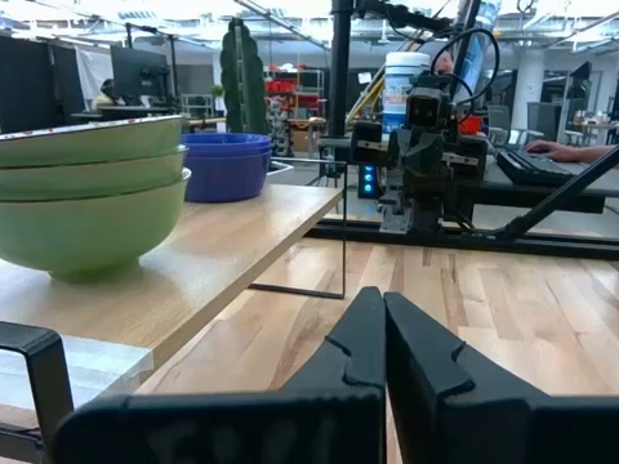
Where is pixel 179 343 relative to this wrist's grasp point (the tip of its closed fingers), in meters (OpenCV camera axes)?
(-0.082, 0.034, 0.099)

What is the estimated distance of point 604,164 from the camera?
65.9 cm

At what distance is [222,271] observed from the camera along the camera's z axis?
272 millimetres

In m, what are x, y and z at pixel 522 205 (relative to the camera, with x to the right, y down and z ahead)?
(0.538, -0.067, 1.005)

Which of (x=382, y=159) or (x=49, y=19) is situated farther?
(x=49, y=19)

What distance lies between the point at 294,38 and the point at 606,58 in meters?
2.937

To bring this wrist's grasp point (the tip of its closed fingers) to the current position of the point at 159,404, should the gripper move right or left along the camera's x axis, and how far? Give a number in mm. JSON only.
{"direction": "left", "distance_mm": 33}

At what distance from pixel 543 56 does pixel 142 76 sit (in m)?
3.751

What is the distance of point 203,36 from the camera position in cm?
429.5

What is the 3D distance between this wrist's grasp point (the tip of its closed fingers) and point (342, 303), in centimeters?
43.9

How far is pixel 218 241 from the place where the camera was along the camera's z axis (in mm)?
326

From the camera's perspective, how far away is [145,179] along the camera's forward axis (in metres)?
0.238

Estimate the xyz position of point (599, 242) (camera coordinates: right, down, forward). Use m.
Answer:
(0.528, 0.020, 0.711)

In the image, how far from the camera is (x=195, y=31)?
4291 millimetres

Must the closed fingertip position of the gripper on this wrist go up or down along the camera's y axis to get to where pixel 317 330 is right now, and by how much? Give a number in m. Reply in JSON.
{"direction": "down", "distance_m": 0.092}

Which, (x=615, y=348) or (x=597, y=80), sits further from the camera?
(x=597, y=80)

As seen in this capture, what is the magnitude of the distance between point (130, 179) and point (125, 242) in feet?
0.128

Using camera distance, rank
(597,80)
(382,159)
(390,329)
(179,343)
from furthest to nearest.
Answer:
(597,80) → (382,159) → (179,343) → (390,329)

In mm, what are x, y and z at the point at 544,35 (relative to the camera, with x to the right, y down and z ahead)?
(2149, -1801, 3619)

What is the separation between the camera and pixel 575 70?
3563 mm

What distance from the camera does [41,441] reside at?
0.146 m

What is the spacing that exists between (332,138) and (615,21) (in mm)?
3834

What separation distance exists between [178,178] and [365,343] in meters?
0.216

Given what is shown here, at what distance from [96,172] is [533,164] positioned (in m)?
1.130

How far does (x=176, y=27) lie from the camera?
429.3 cm

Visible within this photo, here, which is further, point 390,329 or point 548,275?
point 548,275

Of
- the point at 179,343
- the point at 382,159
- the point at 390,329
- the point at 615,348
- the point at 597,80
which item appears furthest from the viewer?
the point at 597,80
